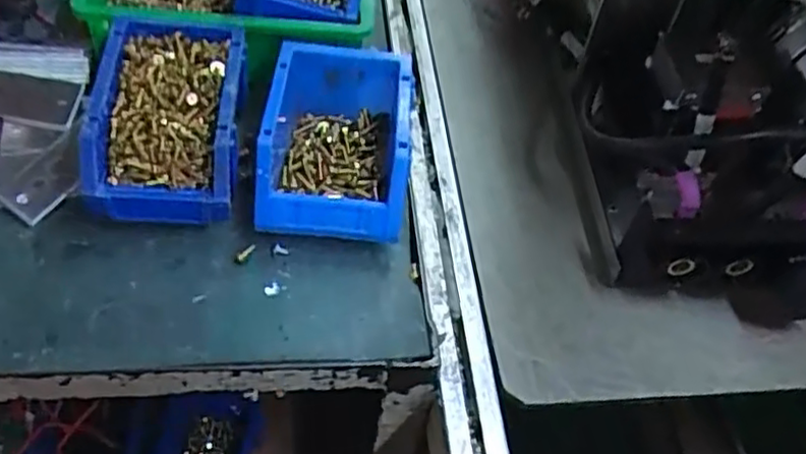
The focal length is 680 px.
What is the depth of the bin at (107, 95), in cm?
54.3
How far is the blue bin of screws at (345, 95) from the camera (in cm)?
55.3
